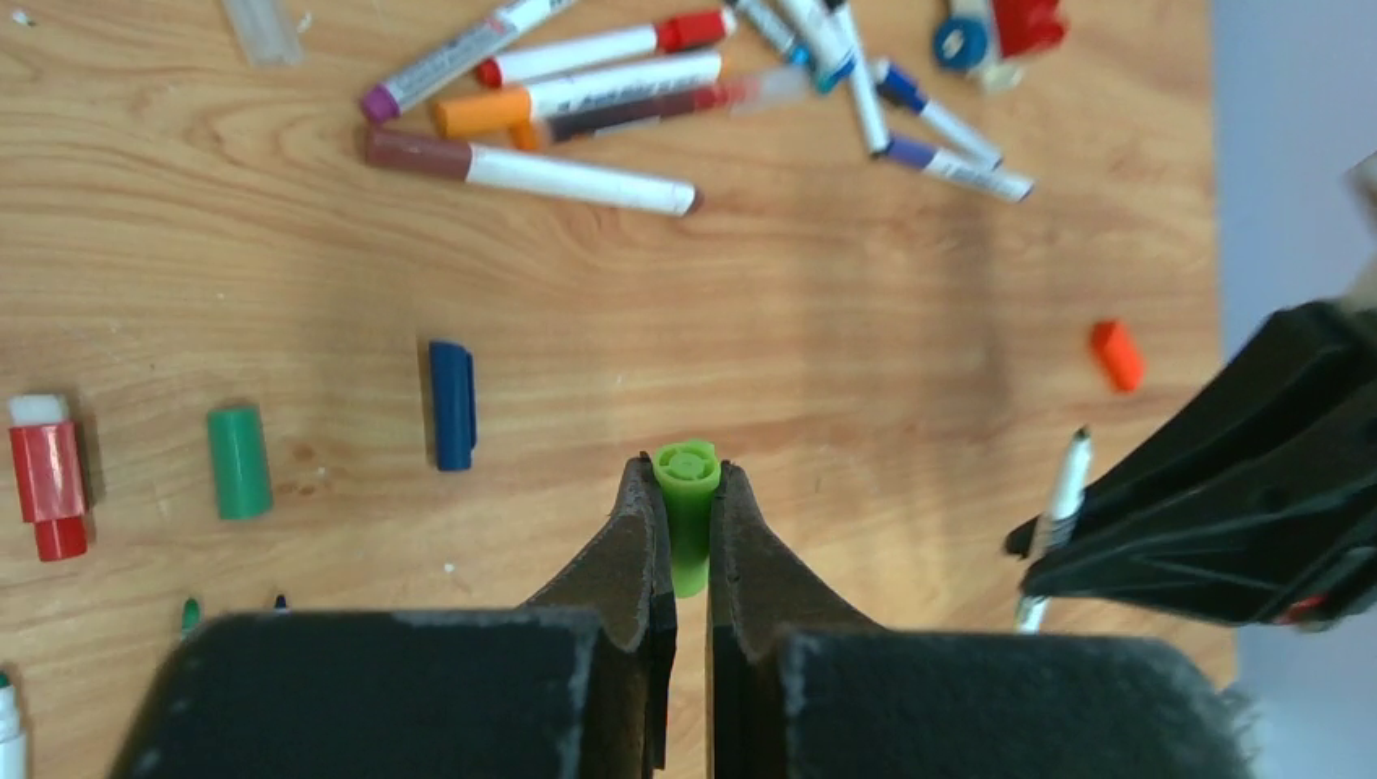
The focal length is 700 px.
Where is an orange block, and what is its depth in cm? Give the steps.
Location: (1111, 341)
Edge pixels: (1101, 320), (1135, 389)
Apparent size = √((1135 − 1101)² + (389 − 320)²) = 77 px
Actual size ≈ 5.4 cm
Distance = focal length × actual size / apparent size = 700 × 5.4 / 77 = 49.1 cm
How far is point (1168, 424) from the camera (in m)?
0.245
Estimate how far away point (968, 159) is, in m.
0.378
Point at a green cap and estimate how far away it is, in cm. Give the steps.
Location: (231, 422)
Edge pixels: (231, 408), (247, 517)
Apparent size = √((247 − 231)² + (517 − 408)²) = 110 px
Actual size ≈ 3.0 cm
Distance = focal length × actual size / apparent size = 700 × 3.0 / 110 = 19.1 cm
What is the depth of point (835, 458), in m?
0.332
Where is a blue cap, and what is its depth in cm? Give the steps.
Location: (452, 361)
Edge pixels: (450, 343), (457, 470)
Apparent size = √((457 − 450)² + (470 − 343)²) = 127 px
Actual size ≈ 4.1 cm
Distance = focal length × actual size / apparent size = 700 × 4.1 / 127 = 22.6 cm
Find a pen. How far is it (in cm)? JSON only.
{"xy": [474, 163], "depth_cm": 22.7}
